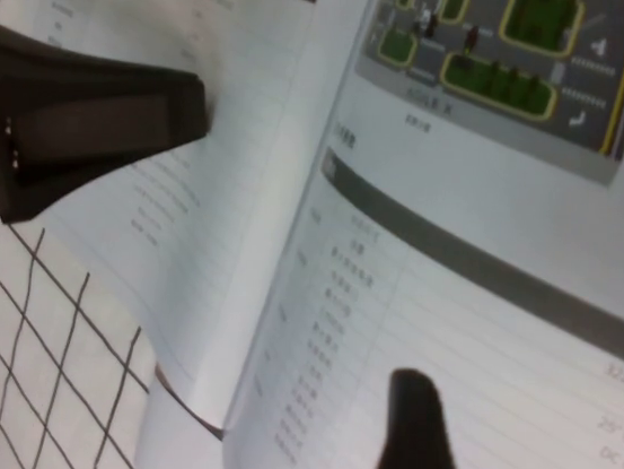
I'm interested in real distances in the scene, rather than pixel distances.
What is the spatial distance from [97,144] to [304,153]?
0.228 feet

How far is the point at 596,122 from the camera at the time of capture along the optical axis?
0.441ft

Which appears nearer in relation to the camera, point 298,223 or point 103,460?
point 298,223

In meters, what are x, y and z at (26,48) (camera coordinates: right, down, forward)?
(-0.090, -0.059, 0.216)

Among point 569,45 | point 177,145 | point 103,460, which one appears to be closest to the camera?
point 569,45

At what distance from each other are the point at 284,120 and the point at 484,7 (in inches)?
3.04

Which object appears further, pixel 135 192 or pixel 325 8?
pixel 135 192

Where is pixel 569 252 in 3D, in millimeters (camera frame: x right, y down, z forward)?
(52, 4, 139)

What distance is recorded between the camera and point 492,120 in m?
0.148

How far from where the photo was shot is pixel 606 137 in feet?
0.437

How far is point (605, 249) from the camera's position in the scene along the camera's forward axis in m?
0.135

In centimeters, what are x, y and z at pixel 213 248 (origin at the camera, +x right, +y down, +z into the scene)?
(-3.5, 0.5, 24.0)

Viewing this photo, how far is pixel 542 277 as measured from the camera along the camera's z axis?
143 mm

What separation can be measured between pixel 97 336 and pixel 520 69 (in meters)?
0.234

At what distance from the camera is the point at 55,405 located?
1.141ft

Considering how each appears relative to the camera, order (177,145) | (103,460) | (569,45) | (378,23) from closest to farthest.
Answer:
1. (569,45)
2. (378,23)
3. (177,145)
4. (103,460)

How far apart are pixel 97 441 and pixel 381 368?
200mm

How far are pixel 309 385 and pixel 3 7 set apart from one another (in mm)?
286

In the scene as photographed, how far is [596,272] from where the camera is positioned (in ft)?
0.448

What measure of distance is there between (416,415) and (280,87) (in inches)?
5.40

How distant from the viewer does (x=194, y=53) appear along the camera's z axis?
0.240m

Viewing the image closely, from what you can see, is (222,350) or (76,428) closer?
(222,350)

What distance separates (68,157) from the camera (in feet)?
0.727
